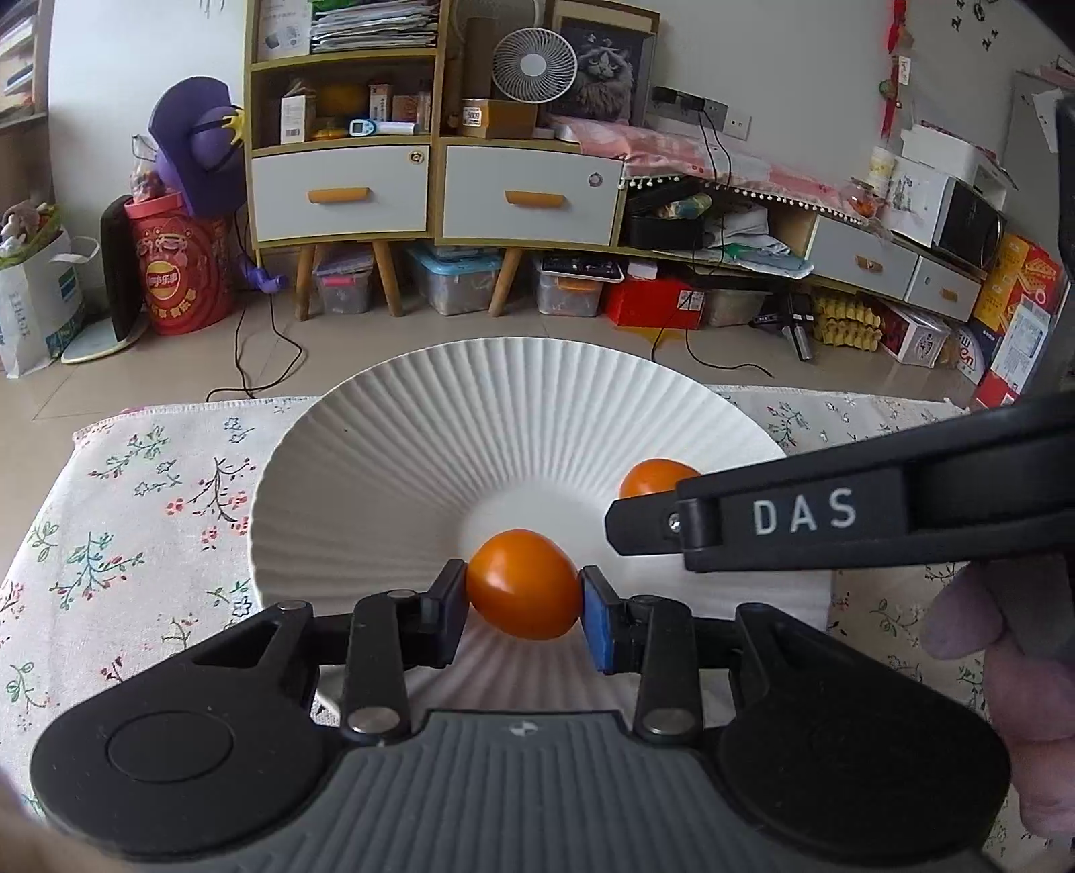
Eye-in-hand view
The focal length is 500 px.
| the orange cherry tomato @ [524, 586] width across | 3.4 cm. |
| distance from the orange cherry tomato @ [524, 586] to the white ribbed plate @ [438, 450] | 9.4 cm. |
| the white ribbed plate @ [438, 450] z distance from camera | 21.0 cm. |
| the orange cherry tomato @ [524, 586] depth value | 13.2 cm. |
